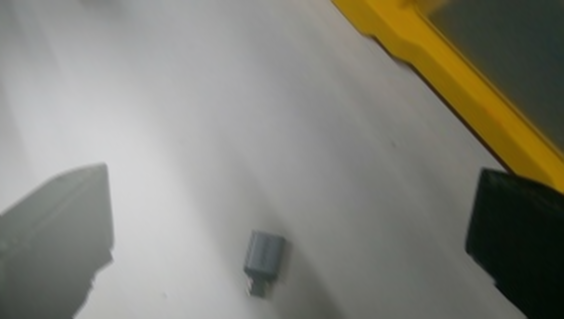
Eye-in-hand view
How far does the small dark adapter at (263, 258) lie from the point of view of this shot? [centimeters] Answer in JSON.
{"answer_cm": 15.8}
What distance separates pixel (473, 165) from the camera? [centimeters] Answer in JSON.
{"answer_cm": 18.1}
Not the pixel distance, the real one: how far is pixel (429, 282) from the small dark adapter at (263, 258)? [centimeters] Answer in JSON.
{"answer_cm": 7.1}
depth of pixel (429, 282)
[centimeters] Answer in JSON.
{"answer_cm": 16.2}
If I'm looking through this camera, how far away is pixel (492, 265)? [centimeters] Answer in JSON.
{"answer_cm": 8.9}
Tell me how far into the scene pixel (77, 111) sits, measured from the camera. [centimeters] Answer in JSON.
{"answer_cm": 19.4}
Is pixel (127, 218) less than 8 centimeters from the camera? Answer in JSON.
{"answer": false}
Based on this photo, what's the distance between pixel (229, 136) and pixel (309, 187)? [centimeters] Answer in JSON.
{"answer_cm": 4.8}
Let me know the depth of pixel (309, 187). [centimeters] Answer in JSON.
{"answer_cm": 17.7}
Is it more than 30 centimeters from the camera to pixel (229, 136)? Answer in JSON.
{"answer": false}
